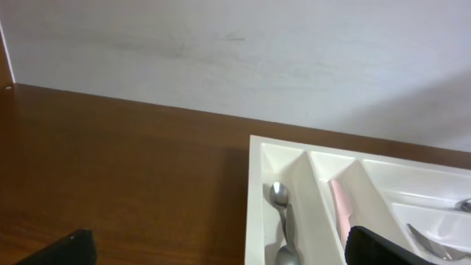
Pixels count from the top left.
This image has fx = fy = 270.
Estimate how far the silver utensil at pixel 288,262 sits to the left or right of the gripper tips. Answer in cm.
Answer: 6.8 right
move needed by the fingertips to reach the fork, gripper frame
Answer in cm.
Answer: 27.2 right / 18.8 down / 16.8 forward
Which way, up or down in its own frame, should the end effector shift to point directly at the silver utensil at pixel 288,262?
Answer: down
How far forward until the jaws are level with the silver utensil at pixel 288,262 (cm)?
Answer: 12.2
